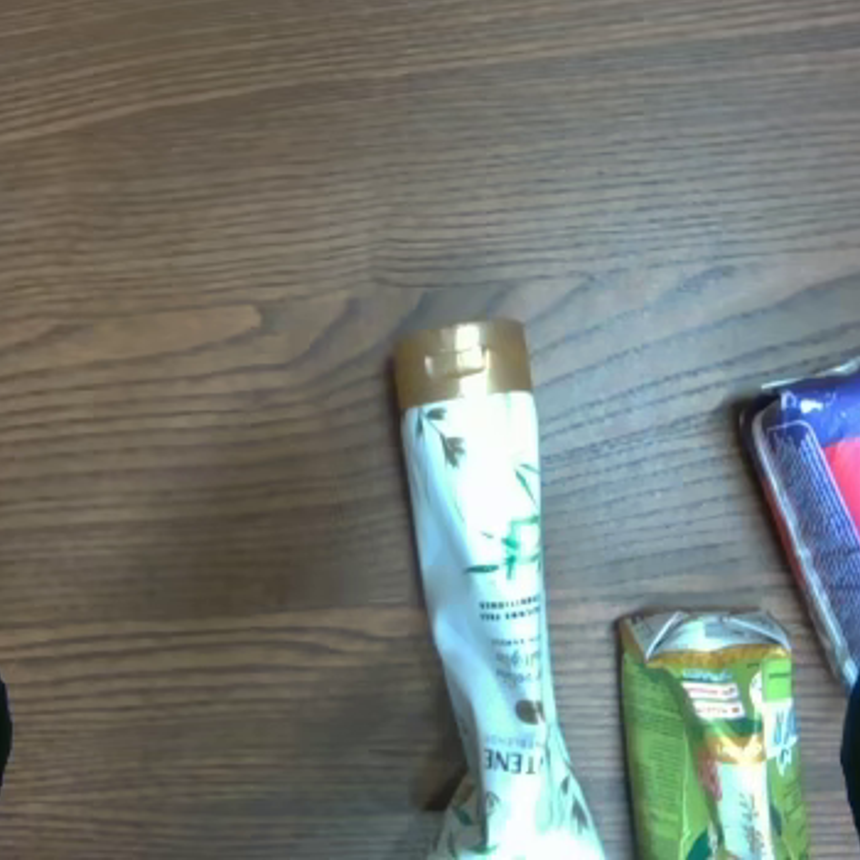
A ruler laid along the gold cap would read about 1.8in.
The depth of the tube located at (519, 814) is 9.8in.
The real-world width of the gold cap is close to 1.0in.
